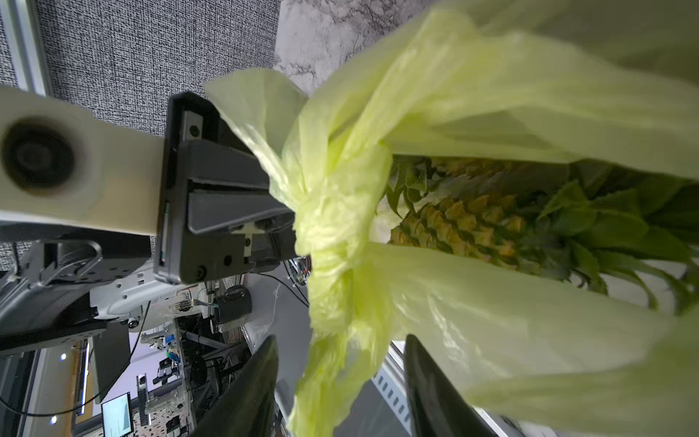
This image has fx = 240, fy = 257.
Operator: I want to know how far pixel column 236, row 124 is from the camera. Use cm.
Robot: 9.0 centimeters
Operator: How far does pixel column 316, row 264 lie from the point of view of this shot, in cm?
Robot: 8.1 centimeters
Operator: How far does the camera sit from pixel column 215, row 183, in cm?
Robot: 13.2 centimeters
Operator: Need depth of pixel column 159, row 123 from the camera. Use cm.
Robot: 55.1 centimeters
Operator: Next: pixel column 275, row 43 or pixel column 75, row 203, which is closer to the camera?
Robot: pixel column 75, row 203
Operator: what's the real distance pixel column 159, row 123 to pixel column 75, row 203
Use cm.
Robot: 59.7 centimeters
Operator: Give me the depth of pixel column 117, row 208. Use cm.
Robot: 11.3 centimeters
